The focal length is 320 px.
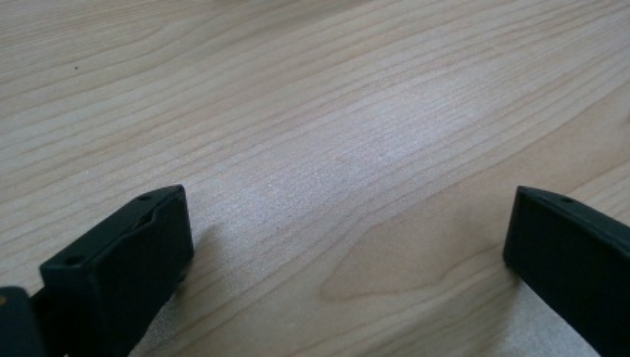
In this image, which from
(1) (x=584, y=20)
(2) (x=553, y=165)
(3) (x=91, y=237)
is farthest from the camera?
(1) (x=584, y=20)

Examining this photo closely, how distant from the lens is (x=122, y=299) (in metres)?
0.062

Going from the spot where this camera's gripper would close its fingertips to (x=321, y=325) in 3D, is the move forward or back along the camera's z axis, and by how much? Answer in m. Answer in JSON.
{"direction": "back", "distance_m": 0.026}

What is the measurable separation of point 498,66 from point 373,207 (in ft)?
0.273

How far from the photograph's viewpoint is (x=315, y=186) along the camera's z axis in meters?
0.106

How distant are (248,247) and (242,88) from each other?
63 mm

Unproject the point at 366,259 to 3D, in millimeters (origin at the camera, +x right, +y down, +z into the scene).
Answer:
(15, 24, 96)

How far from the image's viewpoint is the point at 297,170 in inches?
4.29

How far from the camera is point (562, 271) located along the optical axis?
0.224 ft

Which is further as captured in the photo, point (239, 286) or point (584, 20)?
point (584, 20)

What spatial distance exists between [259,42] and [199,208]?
0.076 meters

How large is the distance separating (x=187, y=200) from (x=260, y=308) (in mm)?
42

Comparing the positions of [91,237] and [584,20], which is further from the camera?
[584,20]

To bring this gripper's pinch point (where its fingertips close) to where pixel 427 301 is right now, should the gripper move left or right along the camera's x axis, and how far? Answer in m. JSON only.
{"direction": "right", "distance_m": 0.022}

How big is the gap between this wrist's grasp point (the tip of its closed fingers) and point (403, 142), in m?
0.030

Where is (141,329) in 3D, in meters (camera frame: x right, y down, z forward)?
(-0.037, 0.032, 0.068)

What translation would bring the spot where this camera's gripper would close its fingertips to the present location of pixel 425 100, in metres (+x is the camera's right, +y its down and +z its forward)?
(0.032, -0.037, 0.009)

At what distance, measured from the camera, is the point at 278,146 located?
113 millimetres

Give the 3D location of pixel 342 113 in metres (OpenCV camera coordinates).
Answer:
(0.010, -0.024, 0.120)

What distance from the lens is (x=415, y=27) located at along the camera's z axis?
0.461ft

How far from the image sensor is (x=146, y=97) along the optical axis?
0.403ft

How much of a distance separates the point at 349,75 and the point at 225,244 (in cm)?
8.0

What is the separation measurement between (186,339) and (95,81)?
0.345ft

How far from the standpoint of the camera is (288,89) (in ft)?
0.409

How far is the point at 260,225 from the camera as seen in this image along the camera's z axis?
0.330 feet

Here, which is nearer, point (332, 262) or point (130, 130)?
point (332, 262)

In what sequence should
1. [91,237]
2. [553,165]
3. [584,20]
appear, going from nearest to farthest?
[91,237], [553,165], [584,20]
